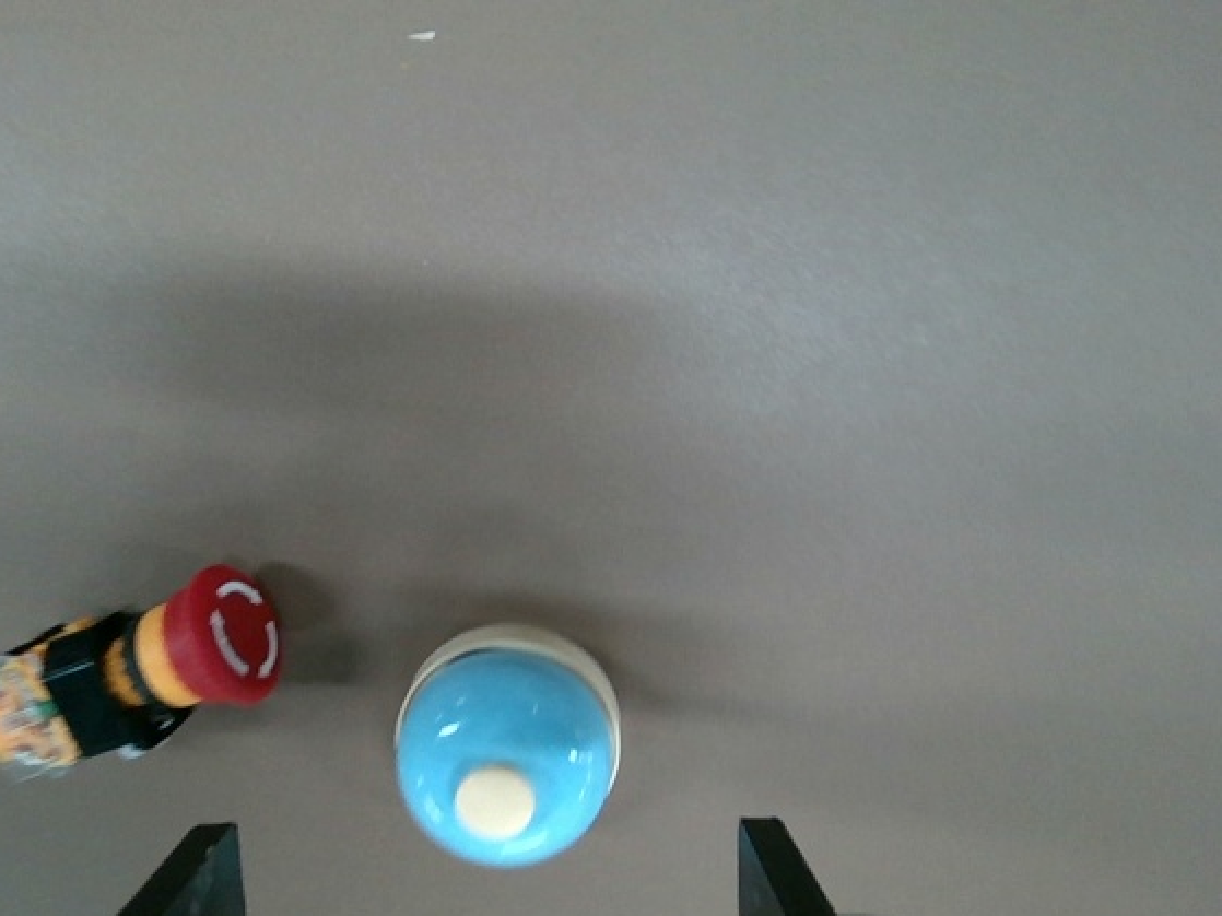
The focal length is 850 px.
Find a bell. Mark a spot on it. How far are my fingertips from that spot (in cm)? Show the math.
Where the fingertips would meet: at (489, 836), depth ≈ 16.4 cm
Bell: at (508, 746), depth ≈ 21.3 cm
Ahead = object depth - fingertip depth = 21.3 - 16.4 = 4.9 cm
Right of the fingertips ≈ 0.2 cm
Down from the fingertips ≈ -0.5 cm
Distance = √(ahead² + right² + down²) = √(4.9² + 0.2² + (-0.5)²) = 4.9 cm
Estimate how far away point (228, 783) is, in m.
0.26
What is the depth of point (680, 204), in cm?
21.5
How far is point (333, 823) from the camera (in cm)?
26.1
